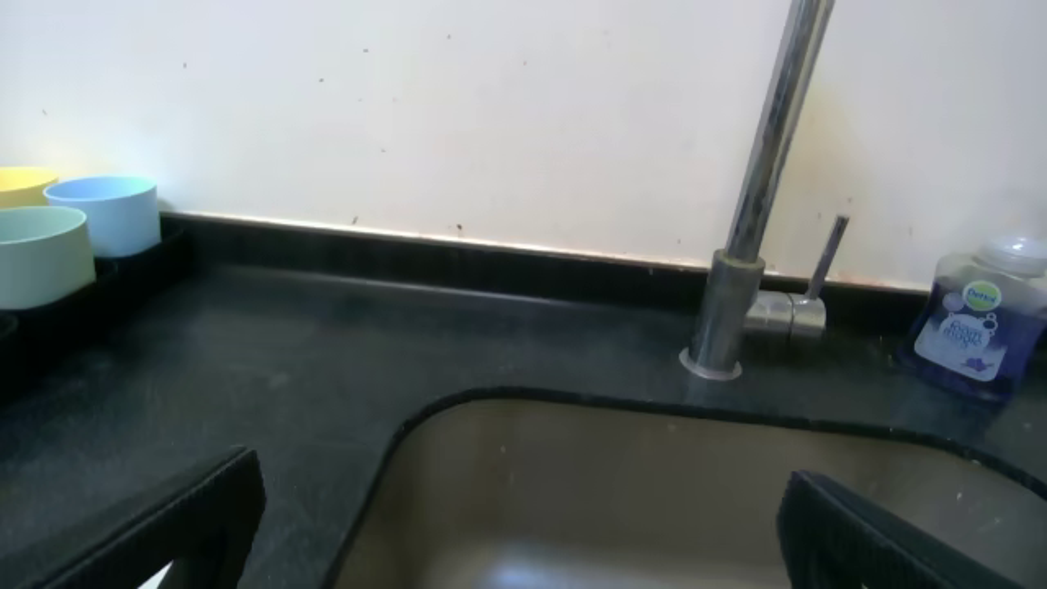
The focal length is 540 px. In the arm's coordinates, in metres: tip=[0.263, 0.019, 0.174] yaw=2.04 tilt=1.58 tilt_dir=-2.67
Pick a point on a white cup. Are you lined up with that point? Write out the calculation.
White cup: pixel (43, 262)
Where the gripper would land if lowered vertically: below the picture
Offset right in the picture ≈ -0.322 m
Offset up in the picture ≈ 0.246 m
Picture right, in the arm's axes = (cos(yaw), sin(yaw)) = (cos(2.04), sin(2.04)) = (-0.452, 0.892)
Picture up, in the arm's axes = (-sin(yaw), cos(yaw)) = (-0.892, -0.452)
Move = offset right * picture right + offset up * picture up = -0.322 * (-0.452, 0.892) + 0.246 * (-0.892, -0.452) = (-0.074, -0.398) m
Goal = tip + move = (0.263, 0.019) + (-0.074, -0.398) = (0.189, -0.379) m
Length of the move = sqrt((-0.074)^2 + (-0.398)^2) = 0.405 m
Lined up (within 0.02 m)? 0.405 >= 0.02, so no
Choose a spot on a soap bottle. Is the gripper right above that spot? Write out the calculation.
Soap bottle: pixel (979, 319)
Where the gripper would land if lowered vertically: below the picture
Offset right in the picture ≈ 0.327 m
Offset up in the picture ≈ 0.263 m
Picture right, in the arm's axes = (cos(yaw), sin(yaw)) = (cos(2.04), sin(2.04)) = (-0.452, 0.892)
Picture up, in the arm's axes = (-sin(yaw), cos(yaw)) = (-0.892, -0.452)
Move = offset right * picture right + offset up * picture up = 0.327 * (-0.452, 0.892) + 0.263 * (-0.892, -0.452) = (-0.382, 0.173) m
Goal = tip + move = (0.263, 0.019) + (-0.382, 0.173) = (-0.119, 0.192) m
Length of the move = sqrt((-0.382)^2 + 0.173^2) = 0.419 m
Lined up (within 0.02 m)? 0.419 >= 0.02, so no
